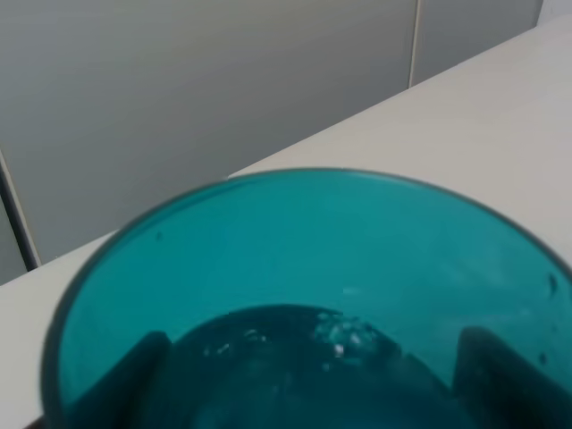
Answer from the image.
What's the depth to the spot at 63,142 in centimeters? Answer in JSON. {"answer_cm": 36}
How far away from the viewer does the spot at 349,106 sit in centimeters? Answer in JSON. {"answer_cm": 51}
Tell which is farther away: the spot at 468,93 or the spot at 489,150. Answer in JSON. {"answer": "spot at 468,93"}
i need the depth for the spot at 166,139
Report lengths in centimeters. Answer in JSON. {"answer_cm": 41}
How far into the scene is the spot at 258,38, counting from the camera in centimeters? Answer in JSON. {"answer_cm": 41}
How far into the scene is the spot at 427,82, counting from the camera in centimeters? Answer in JSON. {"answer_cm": 39}
